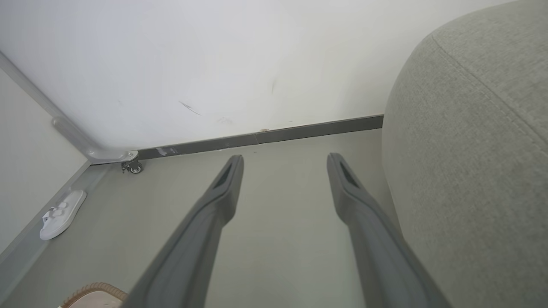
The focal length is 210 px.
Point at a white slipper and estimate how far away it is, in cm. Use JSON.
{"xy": [62, 214], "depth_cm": 64.4}
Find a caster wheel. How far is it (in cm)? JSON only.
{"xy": [135, 169], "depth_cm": 74.3}
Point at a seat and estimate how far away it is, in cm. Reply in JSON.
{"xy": [471, 150], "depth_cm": 15.1}
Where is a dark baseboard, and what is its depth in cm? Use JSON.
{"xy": [299, 130], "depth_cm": 63.6}
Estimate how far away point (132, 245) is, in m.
0.537
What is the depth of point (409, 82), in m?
0.250
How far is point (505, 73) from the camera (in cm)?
14.4
